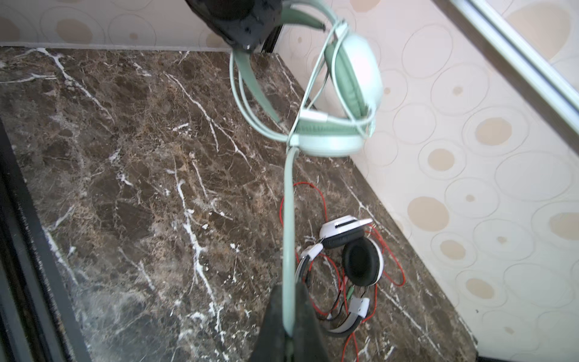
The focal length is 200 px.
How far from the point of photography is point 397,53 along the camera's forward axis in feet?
1.720

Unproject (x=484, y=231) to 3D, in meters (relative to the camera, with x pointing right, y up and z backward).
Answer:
(0.495, -0.125, -0.513)

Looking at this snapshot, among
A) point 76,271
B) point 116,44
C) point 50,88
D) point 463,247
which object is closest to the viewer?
point 76,271

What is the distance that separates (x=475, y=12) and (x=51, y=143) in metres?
0.788

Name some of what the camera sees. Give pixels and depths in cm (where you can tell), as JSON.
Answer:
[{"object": "mint headphones", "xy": [350, 103], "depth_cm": 24.8}, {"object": "pale green cable", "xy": [289, 219]}]

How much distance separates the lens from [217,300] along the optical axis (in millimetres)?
346

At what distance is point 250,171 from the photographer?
0.489 metres

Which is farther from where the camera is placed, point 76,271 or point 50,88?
point 50,88

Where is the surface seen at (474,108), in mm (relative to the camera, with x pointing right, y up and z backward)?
(416, 148, -454)

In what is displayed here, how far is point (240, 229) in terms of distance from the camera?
41.7 centimetres

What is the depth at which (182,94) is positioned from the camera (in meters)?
0.496

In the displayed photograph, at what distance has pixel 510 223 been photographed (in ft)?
1.551

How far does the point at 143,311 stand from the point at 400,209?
0.675 metres

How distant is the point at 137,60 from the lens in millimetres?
479

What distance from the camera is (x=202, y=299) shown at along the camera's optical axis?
0.336m

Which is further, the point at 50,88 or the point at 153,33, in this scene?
the point at 153,33

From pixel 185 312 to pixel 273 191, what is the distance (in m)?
0.273

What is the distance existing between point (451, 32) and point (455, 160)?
0.273 m
